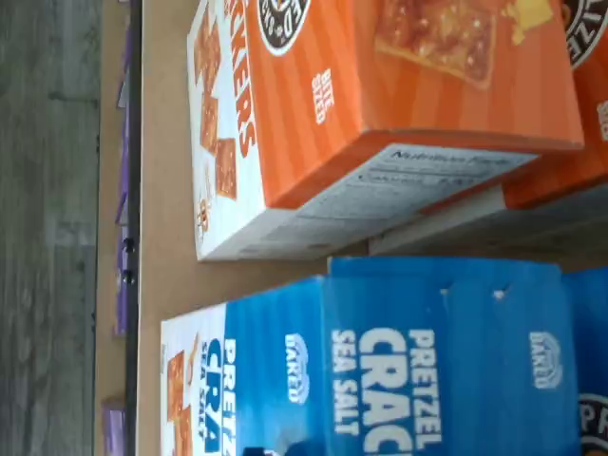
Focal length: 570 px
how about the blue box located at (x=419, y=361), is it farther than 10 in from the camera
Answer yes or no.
No
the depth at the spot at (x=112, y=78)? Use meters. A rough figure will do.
Approximately 1.00 m.
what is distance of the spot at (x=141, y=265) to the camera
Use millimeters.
About 318 mm.
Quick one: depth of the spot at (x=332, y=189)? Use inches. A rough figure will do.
Around 7 in.
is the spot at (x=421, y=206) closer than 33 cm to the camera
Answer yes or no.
Yes
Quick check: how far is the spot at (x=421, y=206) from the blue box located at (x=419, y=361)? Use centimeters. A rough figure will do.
I'd say 11 cm.
